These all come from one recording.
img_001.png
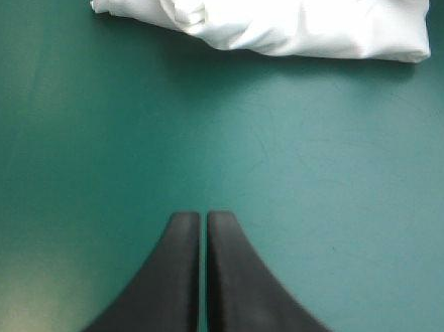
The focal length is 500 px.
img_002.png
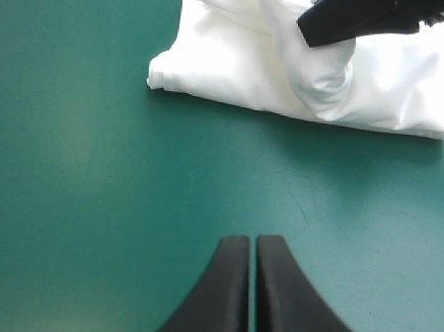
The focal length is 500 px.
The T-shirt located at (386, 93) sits 38.0 cm from the camera.
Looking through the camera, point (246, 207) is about 39.4 cm away.
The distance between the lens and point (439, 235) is 37.1 cm.
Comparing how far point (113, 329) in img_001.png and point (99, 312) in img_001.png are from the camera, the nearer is point (113, 329) in img_001.png.
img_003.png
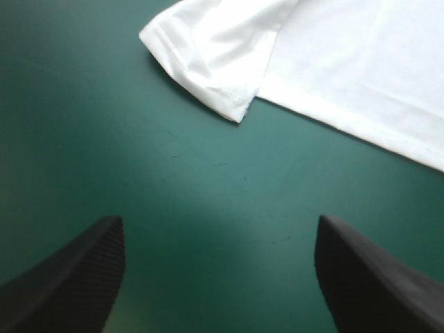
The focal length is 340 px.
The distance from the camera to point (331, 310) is 10.7 cm.
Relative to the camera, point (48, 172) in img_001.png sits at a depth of 35.5 cm.
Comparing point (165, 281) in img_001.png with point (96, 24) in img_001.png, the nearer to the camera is point (165, 281) in img_001.png.
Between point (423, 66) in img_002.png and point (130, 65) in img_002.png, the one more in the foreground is point (423, 66) in img_002.png.
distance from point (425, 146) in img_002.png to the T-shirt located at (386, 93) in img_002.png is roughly 5.9 cm
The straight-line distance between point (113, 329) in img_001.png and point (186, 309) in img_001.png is 1.6 cm.
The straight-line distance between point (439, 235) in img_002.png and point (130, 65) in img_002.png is 29.8 cm.
